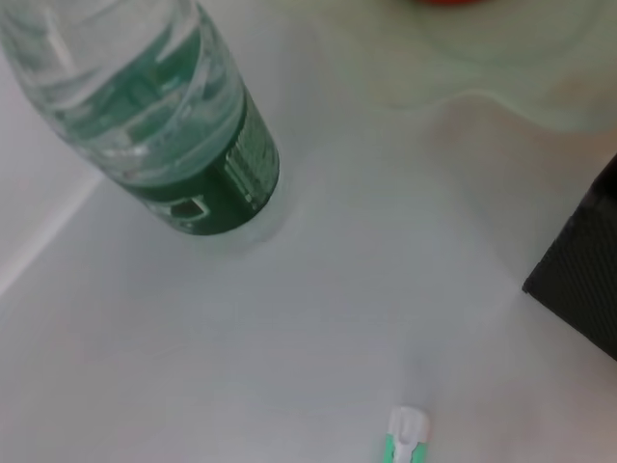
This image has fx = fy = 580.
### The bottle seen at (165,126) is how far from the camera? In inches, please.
6.7 inches

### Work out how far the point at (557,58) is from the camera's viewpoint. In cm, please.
27.1 centimetres

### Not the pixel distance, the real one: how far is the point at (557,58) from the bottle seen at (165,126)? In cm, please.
19.2 centimetres

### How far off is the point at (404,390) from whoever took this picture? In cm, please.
23.4 centimetres

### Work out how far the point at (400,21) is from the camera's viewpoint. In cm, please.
29.2 centimetres

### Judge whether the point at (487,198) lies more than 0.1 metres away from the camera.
yep

